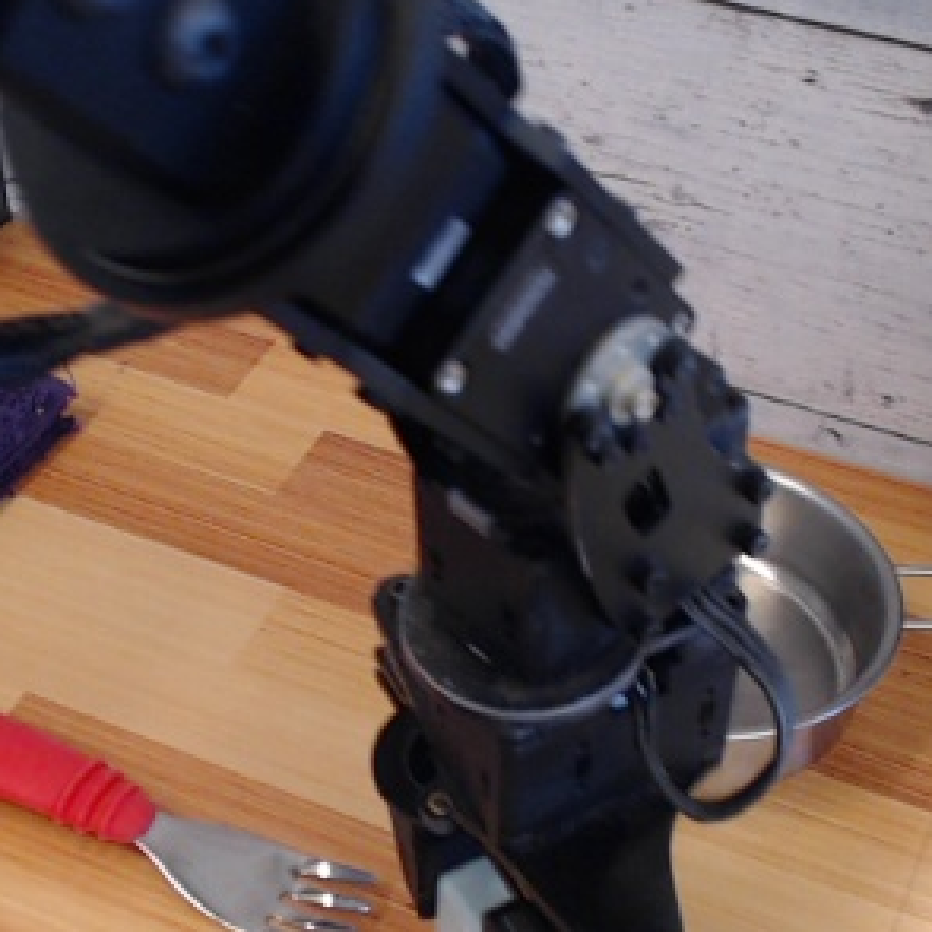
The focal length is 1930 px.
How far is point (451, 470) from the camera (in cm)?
28.2
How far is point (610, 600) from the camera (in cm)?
27.6
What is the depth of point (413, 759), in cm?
36.4
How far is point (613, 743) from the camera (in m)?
0.322
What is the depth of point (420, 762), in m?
0.365
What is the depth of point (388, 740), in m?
0.368
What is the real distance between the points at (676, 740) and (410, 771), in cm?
5.7
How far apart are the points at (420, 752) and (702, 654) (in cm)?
7.0
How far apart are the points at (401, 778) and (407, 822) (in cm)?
1.2
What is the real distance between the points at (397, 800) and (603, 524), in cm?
12.5
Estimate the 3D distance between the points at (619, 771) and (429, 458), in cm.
7.6
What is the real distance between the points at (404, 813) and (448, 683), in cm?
7.8
